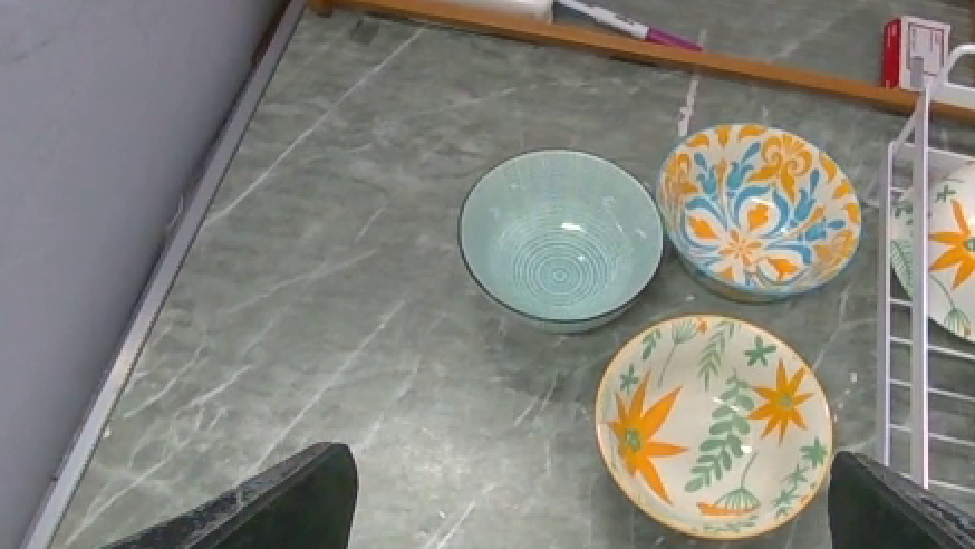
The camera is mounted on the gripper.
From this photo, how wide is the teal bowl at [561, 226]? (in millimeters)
That'd be about 109 mm.
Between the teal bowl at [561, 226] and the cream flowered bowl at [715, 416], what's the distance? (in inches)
Close to 5.5 in.
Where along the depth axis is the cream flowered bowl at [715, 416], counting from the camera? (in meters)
The camera is 0.486 m from the cream flowered bowl at [715, 416].
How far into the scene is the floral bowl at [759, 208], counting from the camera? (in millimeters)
553 mm.
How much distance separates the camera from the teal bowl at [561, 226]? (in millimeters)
That's 506 mm.
